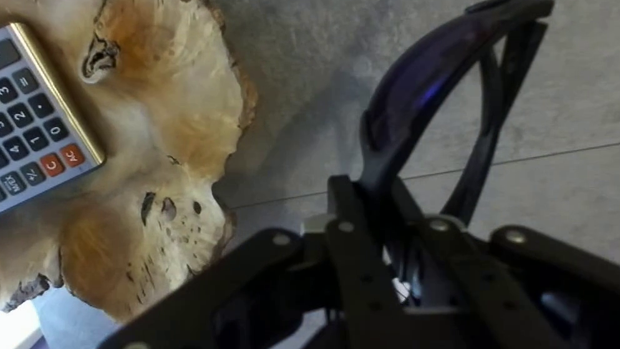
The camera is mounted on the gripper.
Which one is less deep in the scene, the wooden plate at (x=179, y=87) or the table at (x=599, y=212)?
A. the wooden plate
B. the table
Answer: A. the wooden plate
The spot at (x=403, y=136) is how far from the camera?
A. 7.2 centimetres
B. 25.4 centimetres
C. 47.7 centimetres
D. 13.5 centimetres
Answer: D. 13.5 centimetres
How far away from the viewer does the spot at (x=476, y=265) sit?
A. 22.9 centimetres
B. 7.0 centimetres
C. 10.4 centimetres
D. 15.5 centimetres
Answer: C. 10.4 centimetres
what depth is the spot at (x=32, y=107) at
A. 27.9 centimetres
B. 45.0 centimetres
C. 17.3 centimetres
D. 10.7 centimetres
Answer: A. 27.9 centimetres
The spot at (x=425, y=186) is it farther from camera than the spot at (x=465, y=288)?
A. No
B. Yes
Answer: B. Yes
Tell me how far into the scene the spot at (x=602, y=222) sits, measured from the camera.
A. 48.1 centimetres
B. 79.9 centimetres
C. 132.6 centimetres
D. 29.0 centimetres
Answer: D. 29.0 centimetres
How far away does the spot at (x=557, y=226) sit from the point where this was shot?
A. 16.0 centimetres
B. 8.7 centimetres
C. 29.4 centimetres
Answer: C. 29.4 centimetres
